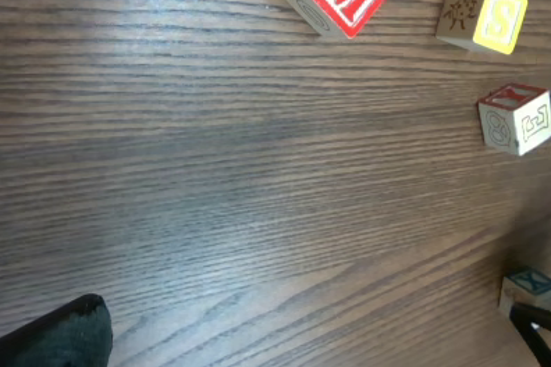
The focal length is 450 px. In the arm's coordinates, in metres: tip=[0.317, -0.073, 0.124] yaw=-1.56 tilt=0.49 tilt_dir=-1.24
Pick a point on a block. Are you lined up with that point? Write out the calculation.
Block: at (483, 9)
Going straight down, the gripper lands at: (205, 152)
Error right in the picture ≈ 0.133 m
Error up in the picture ≈ 0.067 m
Picture right, in the arm's axes = (cos(yaw), sin(yaw)) = (cos(-1.56), sin(-1.56)) = (0.011, -1.000)
Picture up, in the arm's axes = (-sin(yaw), cos(yaw)) = (1.000, 0.011)
Move = error right × picture right + error up × picture up = 0.133 × (0.011, -1.000) + 0.067 × (1.000, 0.011) = (0.068, -0.132) m
Goal = tip + move = (0.317, -0.073) + (0.068, -0.132) = (0.385, -0.205) m
Length of the move = √(0.068² + (-0.132)²) = 0.148 m
Lined up (within 0.02 m)? 0.148 ≥ 0.02, so no
